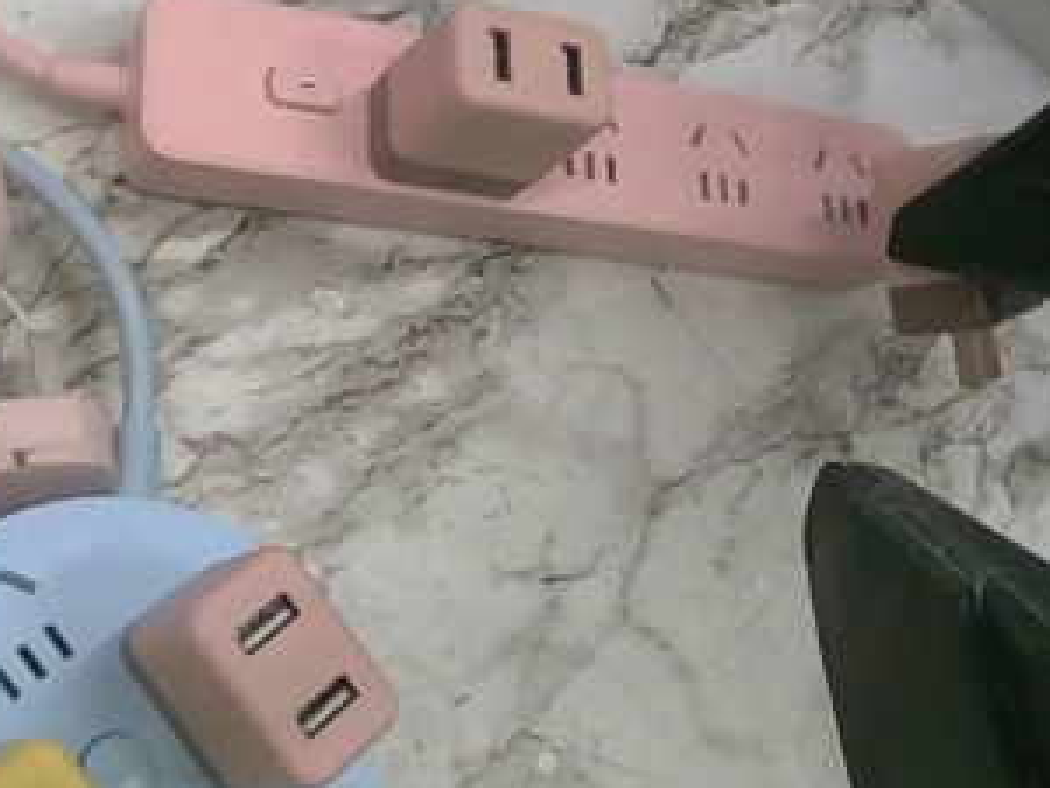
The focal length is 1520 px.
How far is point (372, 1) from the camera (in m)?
0.41
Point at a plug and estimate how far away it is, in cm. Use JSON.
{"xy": [267, 684], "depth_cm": 26.3}
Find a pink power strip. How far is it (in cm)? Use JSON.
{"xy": [719, 183], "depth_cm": 40.5}
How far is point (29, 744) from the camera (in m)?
0.25
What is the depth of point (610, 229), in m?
0.39
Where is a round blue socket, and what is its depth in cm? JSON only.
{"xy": [50, 579], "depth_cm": 29.7}
